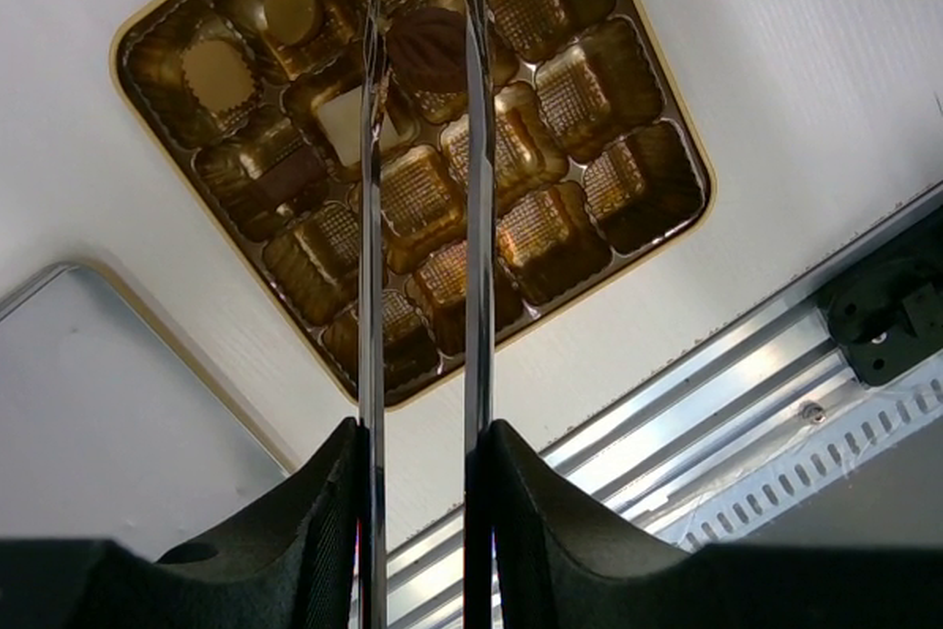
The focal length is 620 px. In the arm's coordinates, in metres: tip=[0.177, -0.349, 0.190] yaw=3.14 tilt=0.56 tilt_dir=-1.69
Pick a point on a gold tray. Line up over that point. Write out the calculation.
Gold tray: at (558, 141)
Where the gripper would land: (406, 304)
Gap right in the picture ≈ 0.062 m
Gap up in the picture ≈ 0.070 m
Picture right, in the arm's axes = (cos(yaw), sin(yaw)) = (cos(3.14), sin(3.14)) = (-1.000, 0.002)
Picture up, in the arm's axes = (-sin(yaw), cos(yaw)) = (-0.002, -1.000)
Move = gap right × picture right + gap up × picture up = 0.062 × (-1.000, 0.002) + 0.070 × (-0.002, -1.000) = (-0.062, -0.070) m
Target = tip + move = (0.177, -0.349) + (-0.062, -0.070) = (0.115, -0.419) m
Distance to move = √((-0.062)² + (-0.070)²) = 0.094 m
Lined up before the move (within 0.02 m)? 0.094 ≥ 0.02, so no
